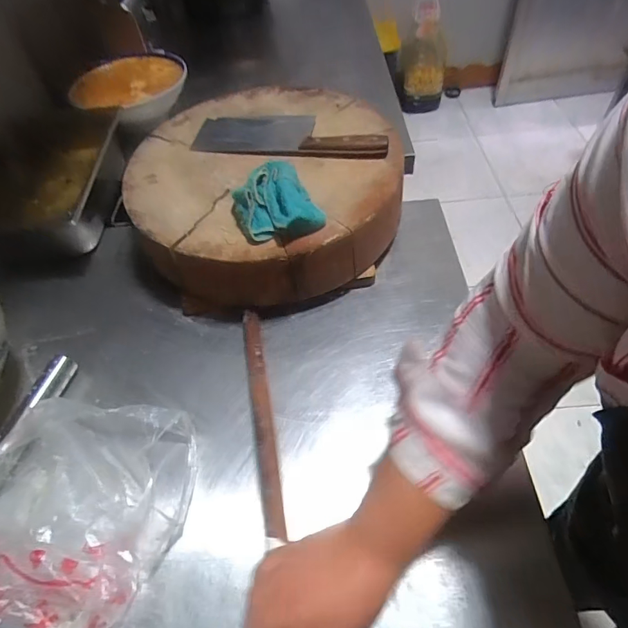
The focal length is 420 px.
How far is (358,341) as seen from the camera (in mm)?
562

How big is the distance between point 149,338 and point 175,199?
19.7 centimetres

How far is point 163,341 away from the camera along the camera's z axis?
0.585 m

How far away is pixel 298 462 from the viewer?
0.467 meters

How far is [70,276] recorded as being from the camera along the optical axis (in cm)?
66.4

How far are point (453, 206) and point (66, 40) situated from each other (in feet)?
4.888

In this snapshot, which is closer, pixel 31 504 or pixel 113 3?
pixel 31 504

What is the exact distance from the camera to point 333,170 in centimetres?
60.4

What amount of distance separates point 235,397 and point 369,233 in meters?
0.273

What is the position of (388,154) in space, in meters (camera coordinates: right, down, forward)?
(0.106, -0.228, 0.603)

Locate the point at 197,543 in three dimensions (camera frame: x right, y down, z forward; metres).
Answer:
(-0.118, 0.232, 0.428)

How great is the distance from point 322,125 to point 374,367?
39.9 centimetres

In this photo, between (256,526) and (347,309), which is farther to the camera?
(347,309)

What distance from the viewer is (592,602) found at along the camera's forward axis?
2.298 feet

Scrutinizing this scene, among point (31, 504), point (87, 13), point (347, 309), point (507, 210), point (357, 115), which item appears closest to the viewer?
point (31, 504)

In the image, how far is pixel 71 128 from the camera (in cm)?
79.2

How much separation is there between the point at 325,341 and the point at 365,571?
0.961 feet

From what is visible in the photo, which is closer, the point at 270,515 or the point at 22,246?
the point at 270,515

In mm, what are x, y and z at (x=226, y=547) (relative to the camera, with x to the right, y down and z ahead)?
(-89, 236, 426)

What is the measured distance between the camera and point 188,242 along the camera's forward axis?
0.534m

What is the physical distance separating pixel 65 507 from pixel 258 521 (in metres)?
0.200

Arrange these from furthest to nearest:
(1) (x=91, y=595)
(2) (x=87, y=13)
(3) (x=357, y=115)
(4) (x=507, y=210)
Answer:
(4) (x=507, y=210)
(2) (x=87, y=13)
(3) (x=357, y=115)
(1) (x=91, y=595)

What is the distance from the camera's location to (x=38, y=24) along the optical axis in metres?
0.822
